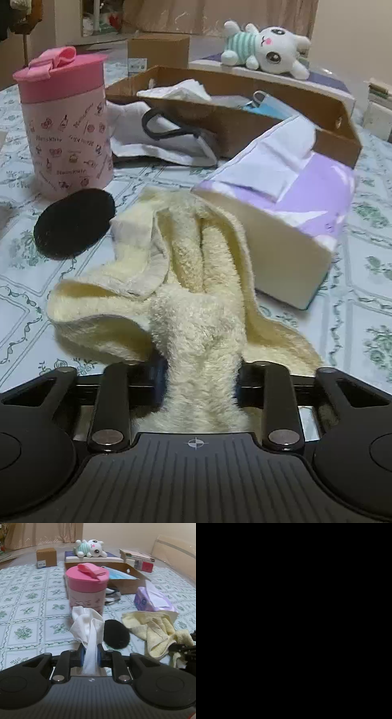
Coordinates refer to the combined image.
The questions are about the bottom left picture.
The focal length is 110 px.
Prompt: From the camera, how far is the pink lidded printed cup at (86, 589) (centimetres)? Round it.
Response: About 20 cm.

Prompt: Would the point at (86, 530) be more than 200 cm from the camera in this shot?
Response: no

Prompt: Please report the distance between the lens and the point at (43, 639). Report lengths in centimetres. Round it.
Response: About 24 cm.

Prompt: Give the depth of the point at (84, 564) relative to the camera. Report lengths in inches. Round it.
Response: 8 in, roughly.

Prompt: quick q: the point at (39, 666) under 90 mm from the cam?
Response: yes

